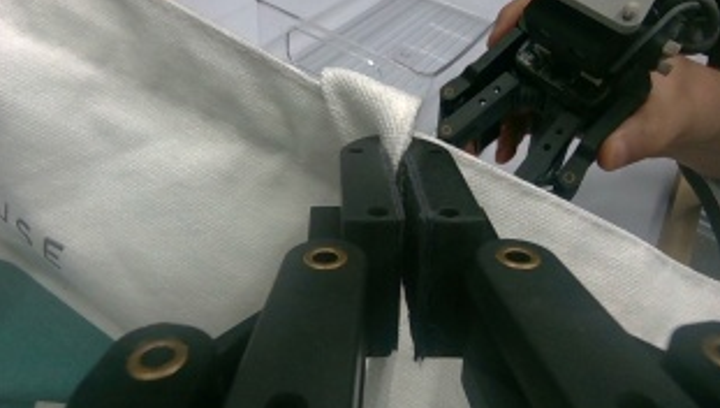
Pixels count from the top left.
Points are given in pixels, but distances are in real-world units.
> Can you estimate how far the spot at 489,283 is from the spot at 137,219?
I get 119 millimeters.
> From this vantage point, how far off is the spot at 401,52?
The camera is 492 millimeters from the spot at 401,52.
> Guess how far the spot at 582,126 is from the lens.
The camera is 241 millimeters from the spot at 582,126.
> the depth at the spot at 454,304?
Looks like 87 millimeters.
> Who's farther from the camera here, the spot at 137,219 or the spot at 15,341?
My answer is the spot at 15,341.
